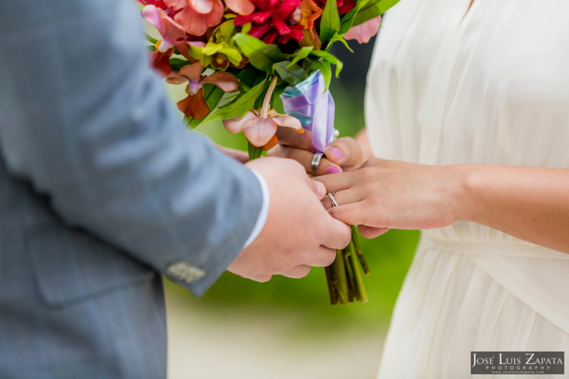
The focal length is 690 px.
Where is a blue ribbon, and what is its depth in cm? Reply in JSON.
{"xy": [312, 109], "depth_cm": 70.2}
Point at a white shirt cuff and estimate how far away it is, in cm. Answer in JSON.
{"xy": [261, 212], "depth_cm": 55.3}
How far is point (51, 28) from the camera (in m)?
0.454
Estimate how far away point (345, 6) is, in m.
0.657
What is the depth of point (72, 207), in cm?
48.7
